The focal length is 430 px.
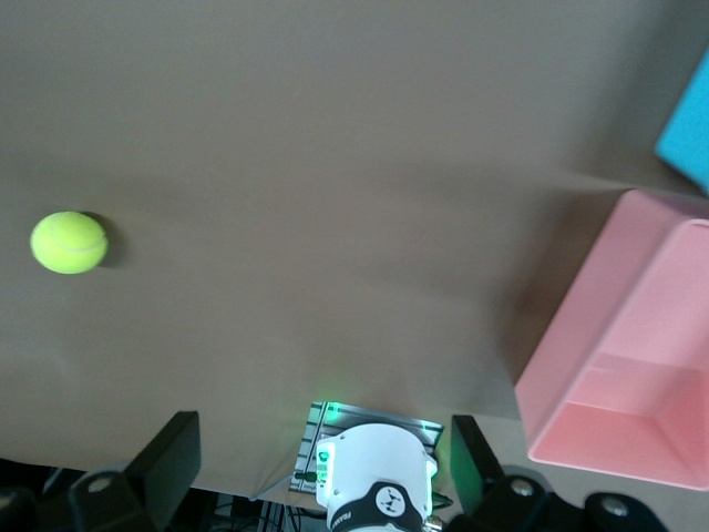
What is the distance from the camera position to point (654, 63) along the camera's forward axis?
376 mm

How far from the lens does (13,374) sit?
0.59 meters

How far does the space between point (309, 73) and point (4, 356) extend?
1.825ft

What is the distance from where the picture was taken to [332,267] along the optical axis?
1.600ft

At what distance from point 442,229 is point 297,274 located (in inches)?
6.72

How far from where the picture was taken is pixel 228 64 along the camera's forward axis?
38.8 cm

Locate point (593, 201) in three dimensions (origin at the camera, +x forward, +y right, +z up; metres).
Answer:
(0.439, 0.243, 0.069)

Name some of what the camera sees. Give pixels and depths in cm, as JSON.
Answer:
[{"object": "ball", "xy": [68, 242], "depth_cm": 43.2}]

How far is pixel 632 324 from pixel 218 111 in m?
0.53

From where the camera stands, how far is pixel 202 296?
514mm

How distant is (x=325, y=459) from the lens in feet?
2.04

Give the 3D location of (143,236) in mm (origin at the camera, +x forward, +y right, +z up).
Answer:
(477, -239, 35)

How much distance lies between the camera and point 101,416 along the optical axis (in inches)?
24.79

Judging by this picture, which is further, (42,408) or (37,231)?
(42,408)

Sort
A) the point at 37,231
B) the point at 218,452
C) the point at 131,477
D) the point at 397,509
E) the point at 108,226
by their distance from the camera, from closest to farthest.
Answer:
the point at 131,477
the point at 37,231
the point at 108,226
the point at 397,509
the point at 218,452

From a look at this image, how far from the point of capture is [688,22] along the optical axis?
0.36 m

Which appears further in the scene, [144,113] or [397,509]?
[397,509]

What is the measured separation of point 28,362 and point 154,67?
451 millimetres
